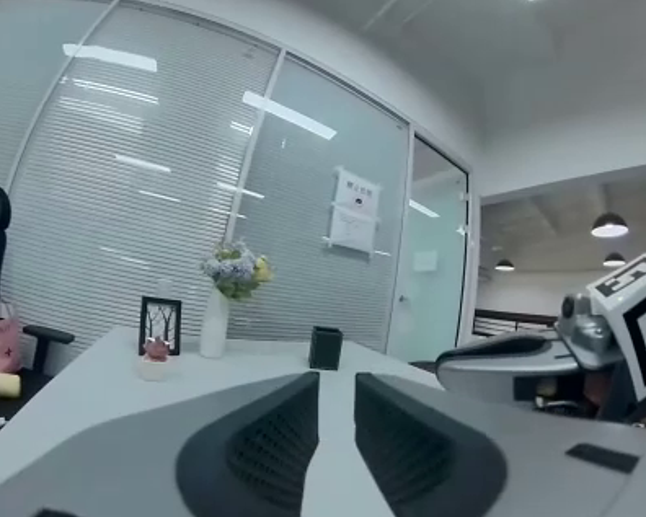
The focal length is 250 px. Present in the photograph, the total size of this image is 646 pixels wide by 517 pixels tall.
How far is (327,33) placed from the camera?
4.680ft

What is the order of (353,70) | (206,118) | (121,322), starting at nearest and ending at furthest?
(121,322) → (206,118) → (353,70)

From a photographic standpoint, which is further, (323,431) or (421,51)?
(421,51)

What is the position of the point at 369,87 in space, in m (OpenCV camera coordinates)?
(0.332, -1.267, 1.585)

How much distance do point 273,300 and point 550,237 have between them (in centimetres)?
647.4

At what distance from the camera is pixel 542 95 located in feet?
5.526

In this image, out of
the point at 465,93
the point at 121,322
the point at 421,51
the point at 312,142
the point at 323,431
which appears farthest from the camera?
the point at 465,93

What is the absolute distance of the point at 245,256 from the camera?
2.234 ft

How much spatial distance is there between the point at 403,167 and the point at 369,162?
1.077 feet

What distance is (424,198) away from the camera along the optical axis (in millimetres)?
1860

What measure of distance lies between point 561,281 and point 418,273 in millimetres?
5099

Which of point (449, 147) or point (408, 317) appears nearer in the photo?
point (408, 317)

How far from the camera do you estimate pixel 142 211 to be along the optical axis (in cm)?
93.5

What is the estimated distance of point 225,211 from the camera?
3.637 feet

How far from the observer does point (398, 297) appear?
1.611 meters

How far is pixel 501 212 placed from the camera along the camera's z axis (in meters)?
4.667

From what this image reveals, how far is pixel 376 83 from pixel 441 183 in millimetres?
1003

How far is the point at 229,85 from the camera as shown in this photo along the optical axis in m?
1.116

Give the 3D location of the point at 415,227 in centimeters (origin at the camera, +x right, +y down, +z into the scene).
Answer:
(69.4, -23.5, 177.8)

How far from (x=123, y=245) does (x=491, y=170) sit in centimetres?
302.0

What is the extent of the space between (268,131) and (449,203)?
1.668 meters

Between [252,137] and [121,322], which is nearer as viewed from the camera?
[121,322]

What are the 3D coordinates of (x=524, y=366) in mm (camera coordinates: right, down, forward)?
(131, 71, 126)
